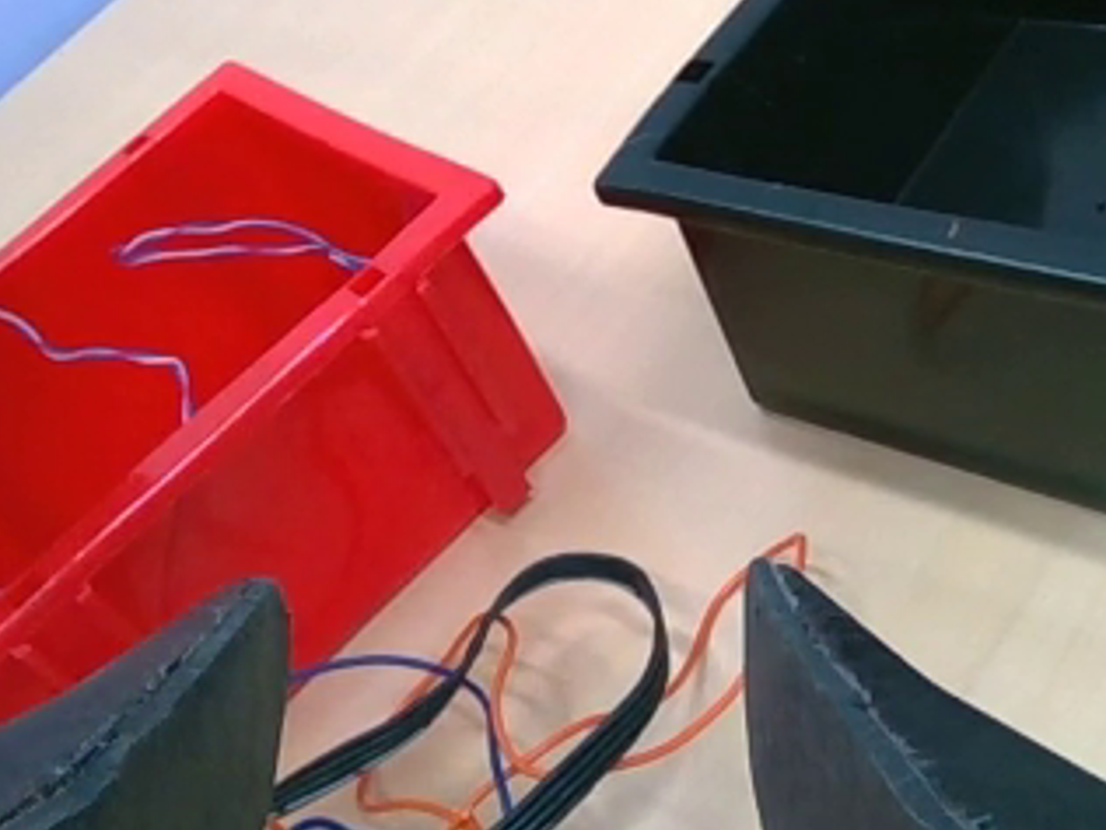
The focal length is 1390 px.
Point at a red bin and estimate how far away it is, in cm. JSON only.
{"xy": [323, 495], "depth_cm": 29.6}
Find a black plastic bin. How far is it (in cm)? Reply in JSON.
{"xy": [1009, 169], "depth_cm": 34.2}
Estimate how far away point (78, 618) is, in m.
0.266
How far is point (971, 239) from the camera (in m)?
0.225
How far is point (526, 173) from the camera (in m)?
0.420
